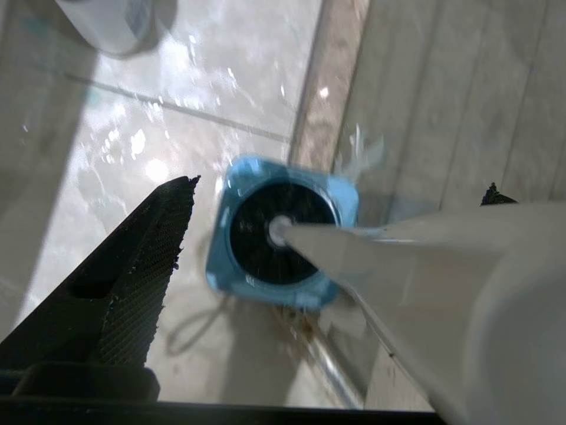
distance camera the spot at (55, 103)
around 16.0 inches
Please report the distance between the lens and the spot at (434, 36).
around 17.0 inches
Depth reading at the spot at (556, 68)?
around 18.6 inches
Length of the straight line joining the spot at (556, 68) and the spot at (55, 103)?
around 23.5 inches
